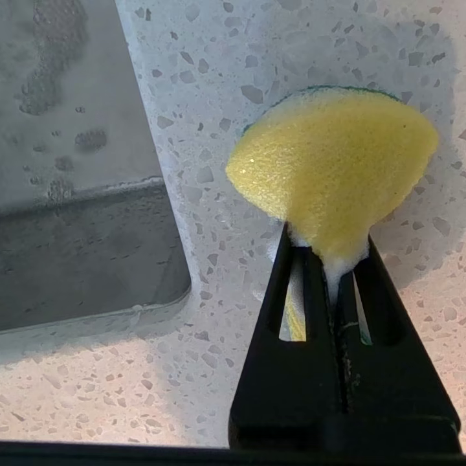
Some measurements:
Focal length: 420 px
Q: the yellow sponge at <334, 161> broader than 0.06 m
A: no
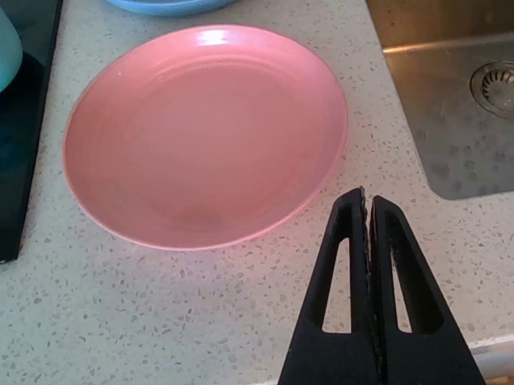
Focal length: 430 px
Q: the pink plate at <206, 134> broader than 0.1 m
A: yes
